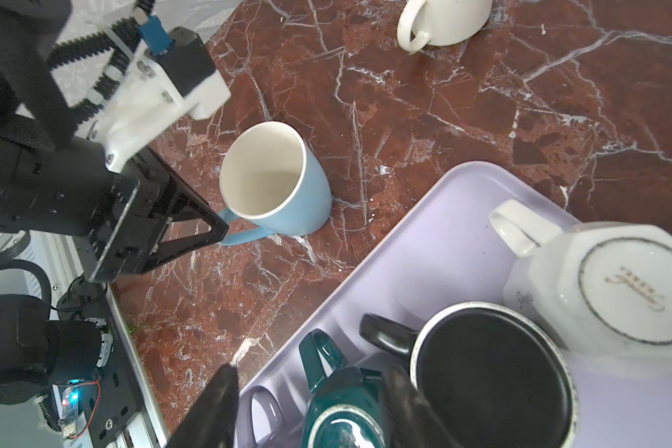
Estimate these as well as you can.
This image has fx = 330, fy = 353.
> Pick the item nearer the photo's left edge: the black mug at column 489, row 370 or the teal mug at column 340, row 442?
The teal mug.
> Would the black mug at column 489, row 370 get closer to the centre if the camera's view shifted right?
Yes.
> In a NumPy image array indexed as img[row, col] with row 0 at the top, is the row index of the black mug at column 489, row 370 smaller than that of the teal mug at column 340, row 442?
Yes.
> With image rows numbered from the top starting at zero, is the row number of the teal mug at column 340, row 442 smaller than that of the black mug at column 489, row 370?
No.
